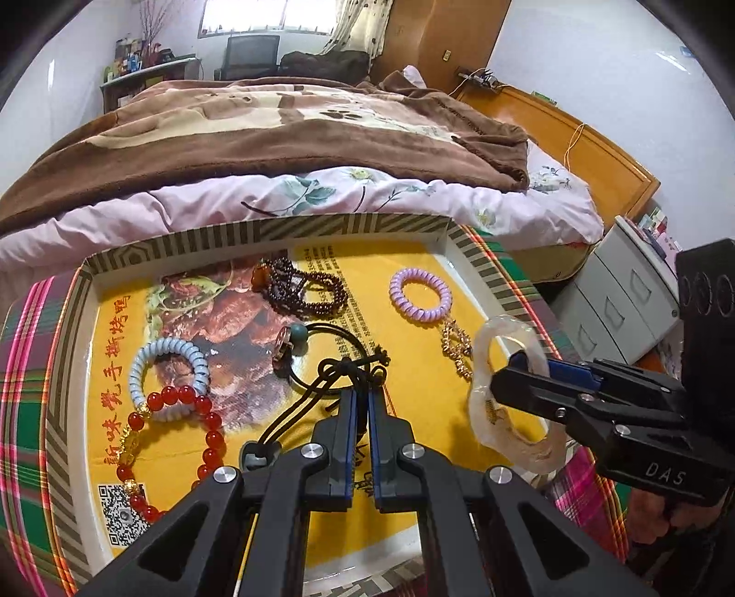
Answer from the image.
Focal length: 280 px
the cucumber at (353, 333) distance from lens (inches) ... can't see any cucumber
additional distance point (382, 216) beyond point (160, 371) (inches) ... 4
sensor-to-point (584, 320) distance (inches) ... 31
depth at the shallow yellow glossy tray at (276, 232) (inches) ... 8
